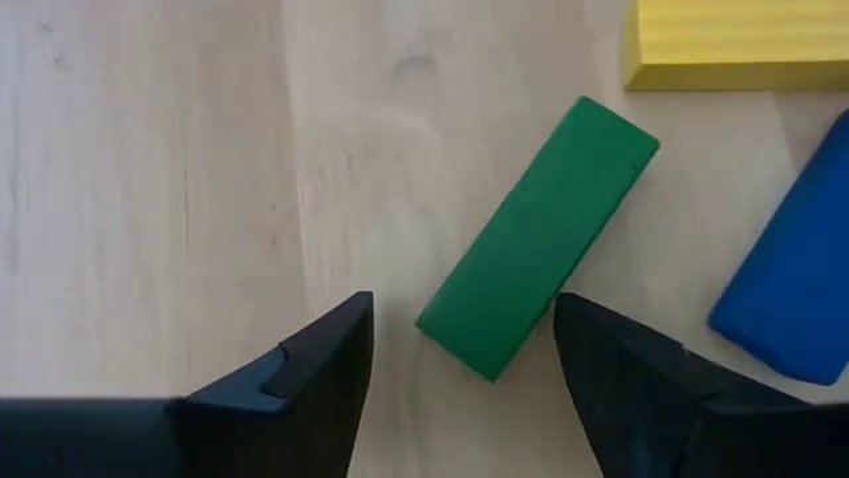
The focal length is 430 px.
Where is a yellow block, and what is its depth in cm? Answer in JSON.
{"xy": [703, 44], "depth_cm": 11.0}
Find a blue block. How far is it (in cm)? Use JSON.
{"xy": [779, 314], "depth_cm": 10.0}
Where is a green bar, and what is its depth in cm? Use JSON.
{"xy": [487, 306], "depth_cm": 10.6}
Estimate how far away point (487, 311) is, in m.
0.106
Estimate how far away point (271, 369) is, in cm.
6.7
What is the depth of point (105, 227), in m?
0.134
